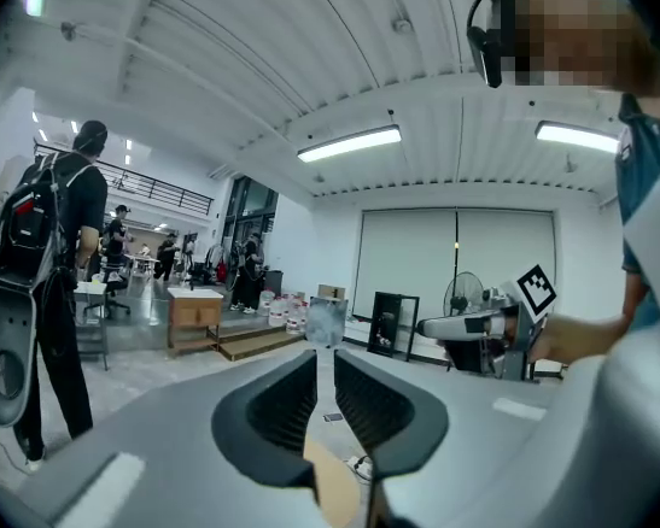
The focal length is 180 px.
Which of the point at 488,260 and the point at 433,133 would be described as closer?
the point at 433,133

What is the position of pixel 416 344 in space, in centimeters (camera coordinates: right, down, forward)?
(144.0, 132.8, 270.6)

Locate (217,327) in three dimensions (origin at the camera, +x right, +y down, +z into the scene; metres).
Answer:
(-1.467, 0.829, 2.088)

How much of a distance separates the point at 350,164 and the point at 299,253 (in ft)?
7.46

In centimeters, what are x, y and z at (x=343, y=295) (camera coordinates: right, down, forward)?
(25.4, 61.4, 344.1)

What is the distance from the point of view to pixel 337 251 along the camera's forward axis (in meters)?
3.73

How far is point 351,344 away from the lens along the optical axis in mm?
3235

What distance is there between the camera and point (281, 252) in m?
4.48

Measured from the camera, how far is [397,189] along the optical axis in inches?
124.51

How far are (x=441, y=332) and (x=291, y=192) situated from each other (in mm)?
3732

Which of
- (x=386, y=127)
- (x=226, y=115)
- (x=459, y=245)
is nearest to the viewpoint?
(x=386, y=127)

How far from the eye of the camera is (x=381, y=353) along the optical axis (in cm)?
257.8

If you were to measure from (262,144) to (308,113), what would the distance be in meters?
0.79

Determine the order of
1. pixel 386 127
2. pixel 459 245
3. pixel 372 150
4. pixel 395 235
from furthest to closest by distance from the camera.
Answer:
pixel 395 235
pixel 459 245
pixel 372 150
pixel 386 127

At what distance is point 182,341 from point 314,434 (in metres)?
1.94

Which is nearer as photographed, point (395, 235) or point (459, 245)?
point (459, 245)

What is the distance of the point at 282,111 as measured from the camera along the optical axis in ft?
5.47

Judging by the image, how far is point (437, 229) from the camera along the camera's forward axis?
2977 mm

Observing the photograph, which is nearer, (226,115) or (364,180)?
(226,115)

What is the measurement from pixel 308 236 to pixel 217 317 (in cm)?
262.1

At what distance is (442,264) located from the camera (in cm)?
288.8

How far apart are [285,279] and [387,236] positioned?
2.53 meters

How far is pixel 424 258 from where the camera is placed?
305.7cm
